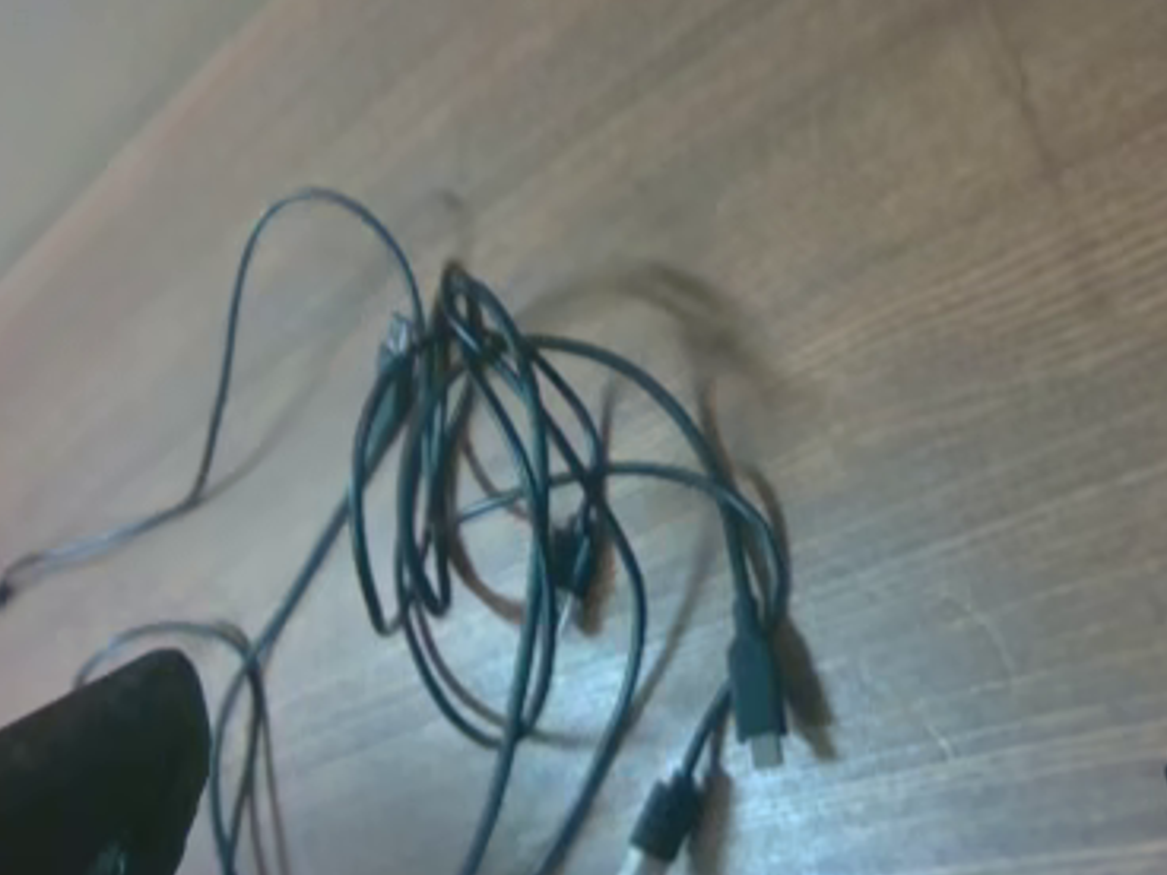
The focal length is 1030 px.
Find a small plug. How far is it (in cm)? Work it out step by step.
Position in the image: (756, 667)
Edges: (747, 603), (765, 770)
Size in the image = √((765 - 747)² + (770 - 603)²) = 168 px
Real size ≈ 3.9 cm
Depth = focal length × real size / size in the image = 1030 × 3.9 / 168 = 23.9 cm
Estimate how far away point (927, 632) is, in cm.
23.3
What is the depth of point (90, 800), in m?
0.077
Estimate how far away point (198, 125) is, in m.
0.558
